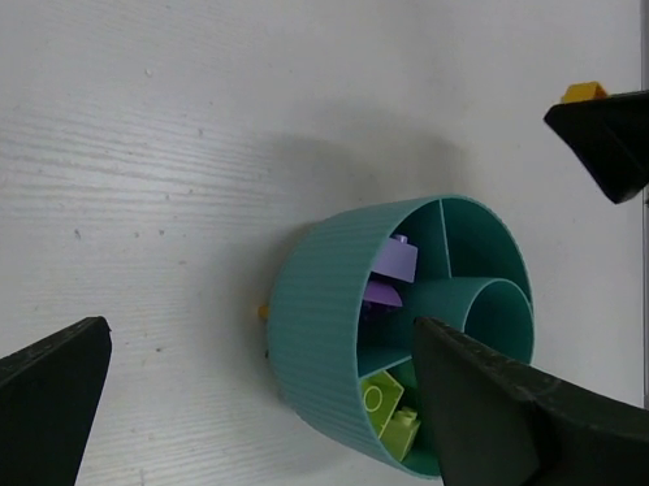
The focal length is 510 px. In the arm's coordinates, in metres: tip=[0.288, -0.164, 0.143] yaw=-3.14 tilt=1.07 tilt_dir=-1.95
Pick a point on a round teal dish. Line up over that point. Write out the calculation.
Round teal dish: pixel (471, 283)
Where the gripper would land: (117, 317)
Gap right in the image ≈ 0.137 m
Gap up in the image ≈ 0.016 m
Image right, in the arm's axes = (cos(yaw), sin(yaw)) = (cos(-3.14), sin(-3.14)) = (-1.000, -0.002)
Image up, in the arm's axes = (-sin(yaw), cos(yaw)) = (0.002, -1.000)
Move = gap right × image right + gap up × image up = 0.137 × (-1.000, -0.002) + 0.016 × (0.002, -1.000) = (-0.137, -0.016) m
Target = tip + move = (0.288, -0.164) + (-0.137, -0.016) = (0.151, -0.180) m
Distance to move = √((-0.137)² + (-0.016)²) = 0.138 m
Already lined up (within 0.02 m)? 0.138 ≥ 0.02, so no
